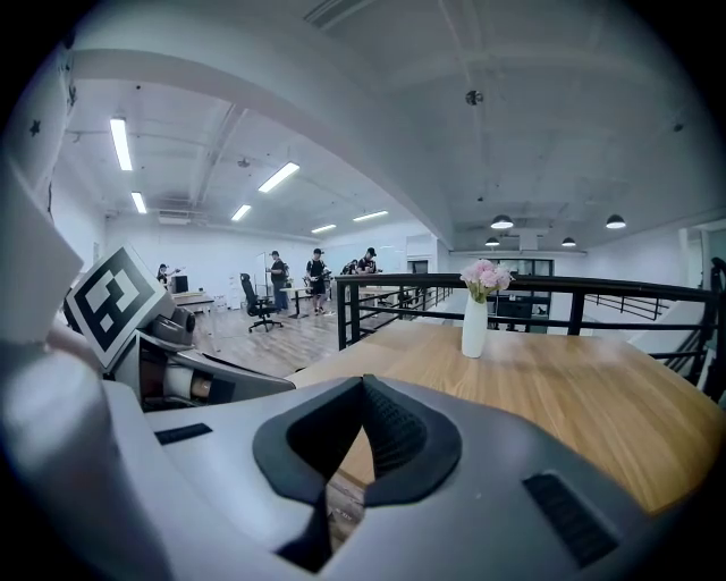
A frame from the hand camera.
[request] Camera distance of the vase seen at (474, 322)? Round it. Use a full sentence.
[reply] Along the camera's viewing axis, the vase seen at (474, 322) is 0.46 m out.
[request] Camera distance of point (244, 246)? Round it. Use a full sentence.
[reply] Along the camera's viewing axis, point (244, 246) is 4.78 m out.
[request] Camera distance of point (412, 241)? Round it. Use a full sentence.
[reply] Along the camera's viewing axis, point (412, 241) is 5.05 m out.
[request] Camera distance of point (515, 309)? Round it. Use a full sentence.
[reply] Along the camera's viewing axis, point (515, 309) is 4.81 m out.
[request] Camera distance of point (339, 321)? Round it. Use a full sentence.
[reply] Along the camera's viewing axis, point (339, 321) is 1.40 m out.
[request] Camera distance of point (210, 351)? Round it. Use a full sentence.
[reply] Along the camera's viewing axis, point (210, 351) is 1.95 m out.
